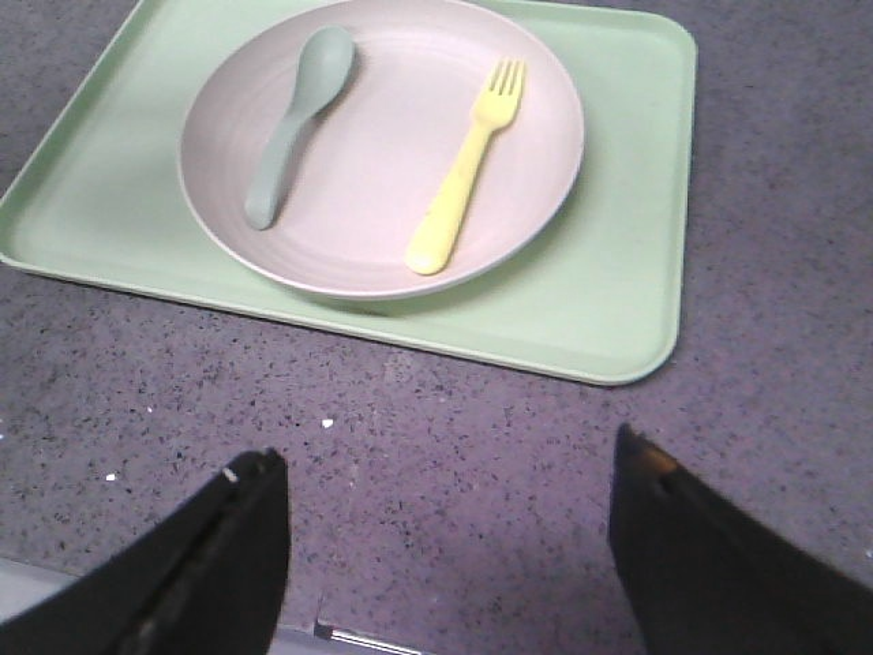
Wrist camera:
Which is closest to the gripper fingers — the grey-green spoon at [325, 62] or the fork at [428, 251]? fork
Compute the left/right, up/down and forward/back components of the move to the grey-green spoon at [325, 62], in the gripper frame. 74 mm left / 69 mm up / 361 mm forward
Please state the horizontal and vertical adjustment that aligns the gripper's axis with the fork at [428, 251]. 7 mm left / 23 mm down
